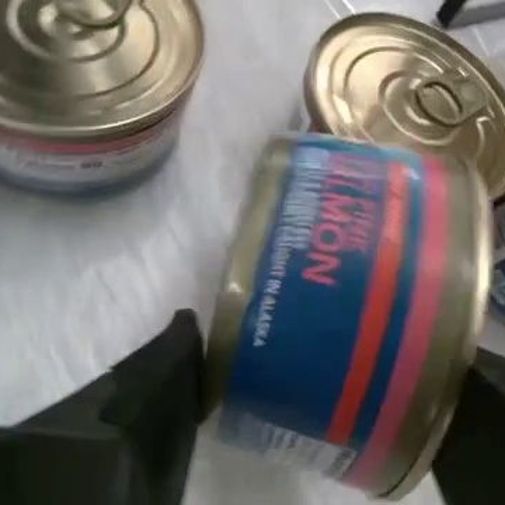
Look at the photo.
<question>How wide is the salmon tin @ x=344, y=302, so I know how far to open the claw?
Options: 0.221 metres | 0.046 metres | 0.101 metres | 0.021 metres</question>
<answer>0.046 metres</answer>
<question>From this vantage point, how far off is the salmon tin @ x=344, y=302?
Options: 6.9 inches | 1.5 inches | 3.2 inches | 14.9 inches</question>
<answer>3.2 inches</answer>
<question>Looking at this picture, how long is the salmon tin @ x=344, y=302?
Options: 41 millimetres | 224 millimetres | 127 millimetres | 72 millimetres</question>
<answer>72 millimetres</answer>
